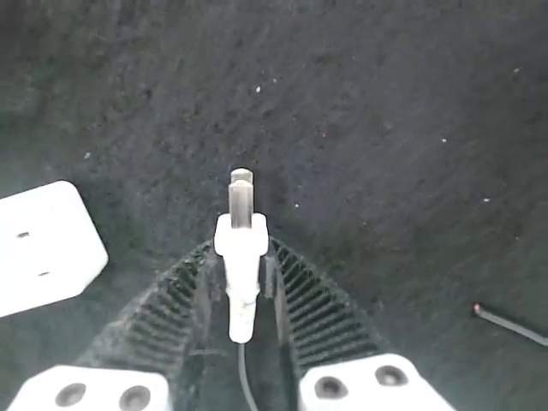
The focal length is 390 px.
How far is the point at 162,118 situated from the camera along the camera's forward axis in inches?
4.41

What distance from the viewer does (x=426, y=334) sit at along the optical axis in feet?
0.454

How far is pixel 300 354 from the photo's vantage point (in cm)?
8.3

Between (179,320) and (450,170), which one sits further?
(450,170)

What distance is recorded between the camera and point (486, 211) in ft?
0.406

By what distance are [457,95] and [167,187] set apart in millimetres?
89

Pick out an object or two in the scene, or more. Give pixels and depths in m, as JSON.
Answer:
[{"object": "white two-prong plug", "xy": [241, 232], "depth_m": 0.110}]

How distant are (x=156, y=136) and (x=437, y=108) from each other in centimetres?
8.2

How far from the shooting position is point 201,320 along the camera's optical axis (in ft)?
0.316

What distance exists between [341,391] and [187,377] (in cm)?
3.2

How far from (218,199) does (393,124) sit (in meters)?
0.057

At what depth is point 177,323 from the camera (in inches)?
3.54

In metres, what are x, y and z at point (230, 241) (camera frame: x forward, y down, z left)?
(0.111, 0.012, 0.011)

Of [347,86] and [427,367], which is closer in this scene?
[347,86]

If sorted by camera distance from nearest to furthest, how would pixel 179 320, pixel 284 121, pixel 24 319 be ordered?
1. pixel 179 320
2. pixel 284 121
3. pixel 24 319

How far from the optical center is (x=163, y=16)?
4.05 inches

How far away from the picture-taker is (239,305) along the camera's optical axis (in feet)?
0.389

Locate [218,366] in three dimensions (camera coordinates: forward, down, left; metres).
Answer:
(0.141, 0.060, 0.018)
